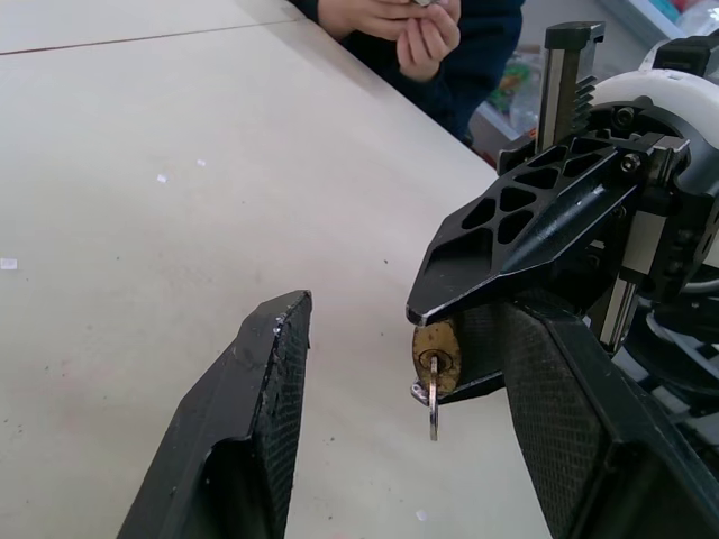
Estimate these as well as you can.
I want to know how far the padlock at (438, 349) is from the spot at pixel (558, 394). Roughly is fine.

0.03 meters.

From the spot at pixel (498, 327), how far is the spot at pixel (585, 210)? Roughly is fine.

0.03 meters.

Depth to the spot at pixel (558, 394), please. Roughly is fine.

0.07 meters.

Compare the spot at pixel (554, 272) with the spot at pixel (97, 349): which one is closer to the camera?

The spot at pixel (554, 272).

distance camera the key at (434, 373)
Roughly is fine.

0.10 meters.

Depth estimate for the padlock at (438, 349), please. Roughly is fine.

0.10 meters.

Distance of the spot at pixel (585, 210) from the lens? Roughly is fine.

0.10 meters.

